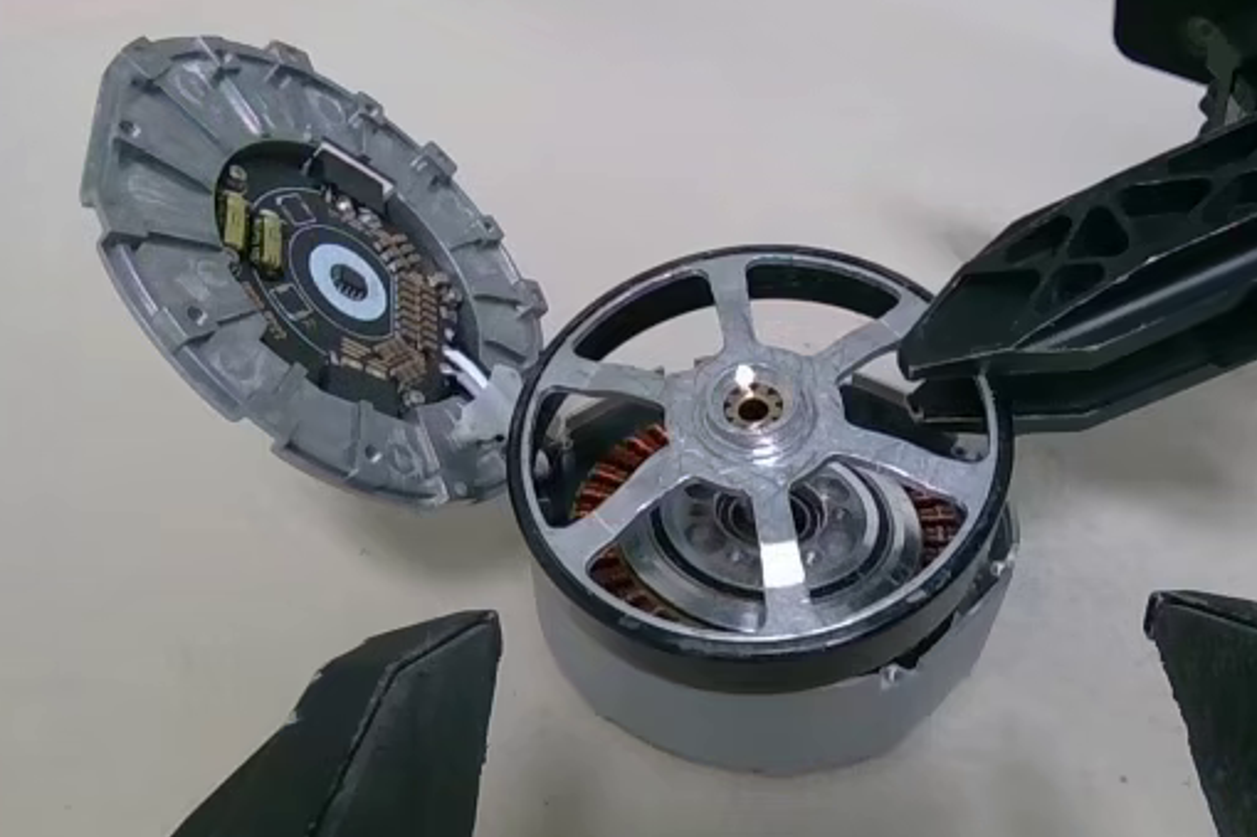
> At what distance from the camera does the spoked rotor seen at (764, 477) appear? Roughly is fine. Answer in a sentence.
The image puts the spoked rotor seen at (764, 477) at a depth of 145 millimeters.
> i wonder if the motor housing seen at (751, 699) is wider than 41 millimeters
Yep
> Find the depth of the motor housing seen at (751, 699). Roughly is fine. Answer in a sentence.
In this image, the depth of the motor housing seen at (751, 699) is roughly 154 millimeters.
